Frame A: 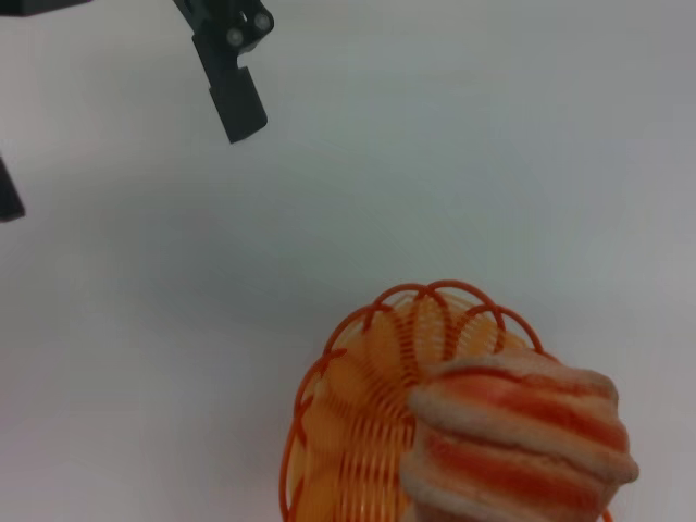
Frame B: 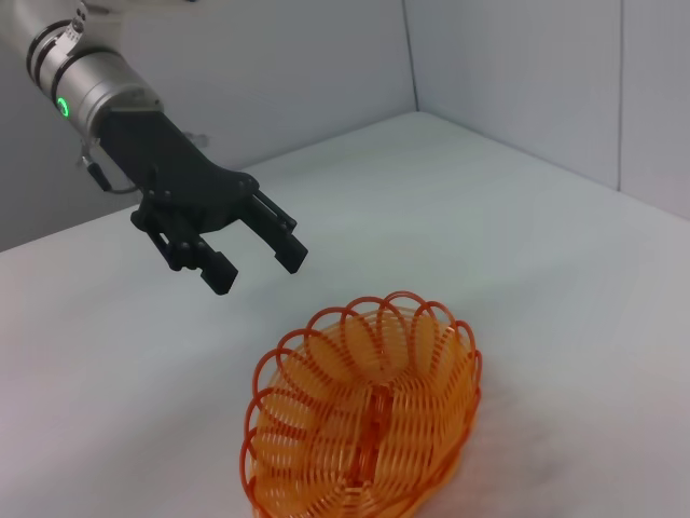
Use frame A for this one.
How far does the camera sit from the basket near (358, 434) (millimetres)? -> 292
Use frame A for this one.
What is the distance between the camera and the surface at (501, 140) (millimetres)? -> 397
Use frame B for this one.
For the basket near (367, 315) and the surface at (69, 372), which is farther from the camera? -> surface at (69, 372)
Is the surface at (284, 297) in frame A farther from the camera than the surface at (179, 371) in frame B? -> no
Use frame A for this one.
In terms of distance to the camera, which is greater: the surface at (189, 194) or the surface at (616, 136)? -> surface at (616, 136)
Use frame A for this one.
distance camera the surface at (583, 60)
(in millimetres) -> 435
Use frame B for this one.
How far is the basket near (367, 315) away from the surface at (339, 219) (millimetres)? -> 250
